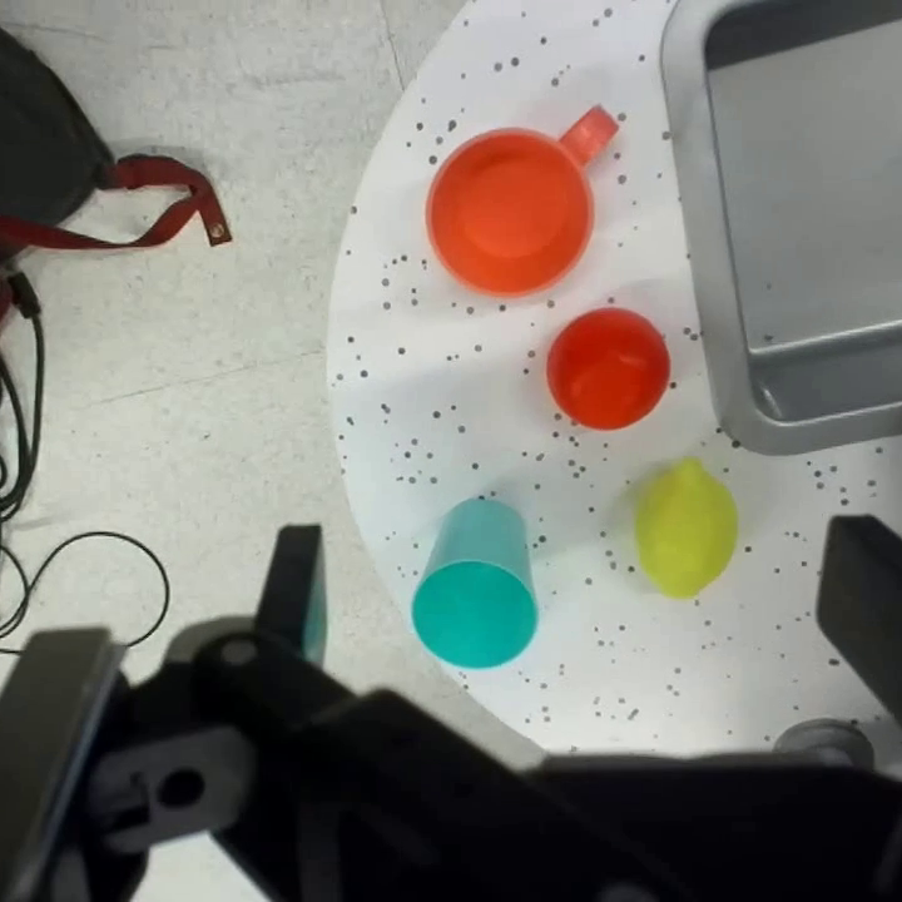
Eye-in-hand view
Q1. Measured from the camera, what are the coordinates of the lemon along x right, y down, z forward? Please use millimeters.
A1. (105, 30, 361)

